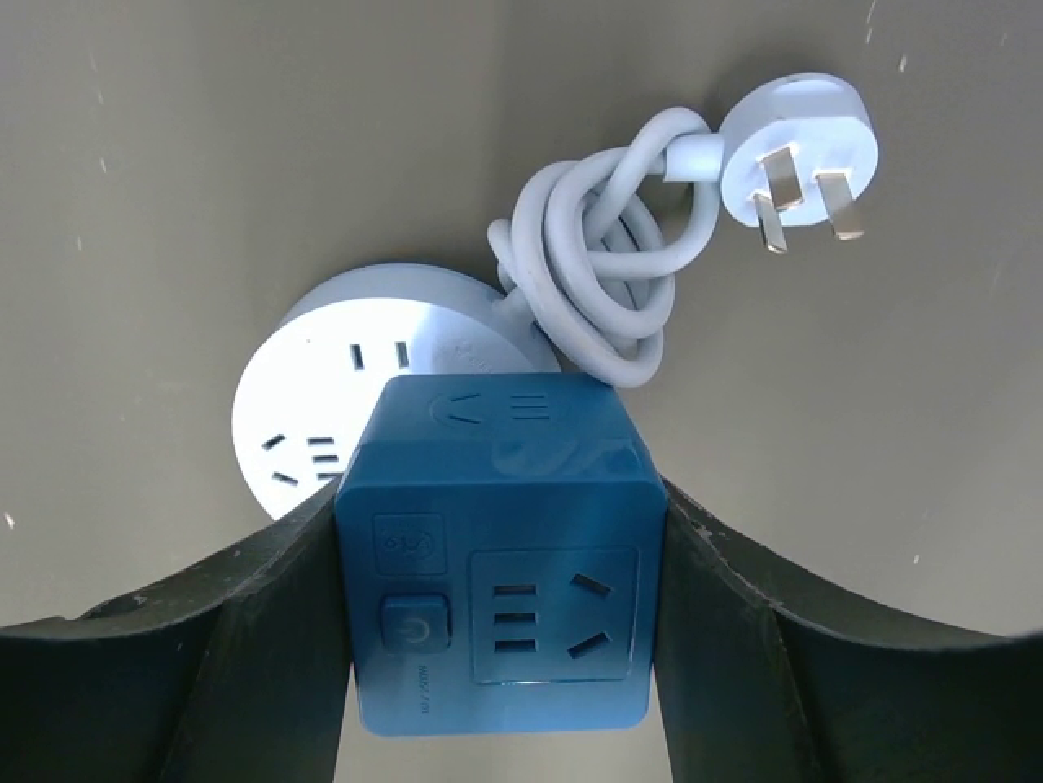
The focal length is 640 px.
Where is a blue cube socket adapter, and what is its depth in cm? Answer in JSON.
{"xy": [501, 498], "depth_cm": 10.8}
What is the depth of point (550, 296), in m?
0.145
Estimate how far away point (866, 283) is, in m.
0.189
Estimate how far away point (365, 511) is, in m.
0.108
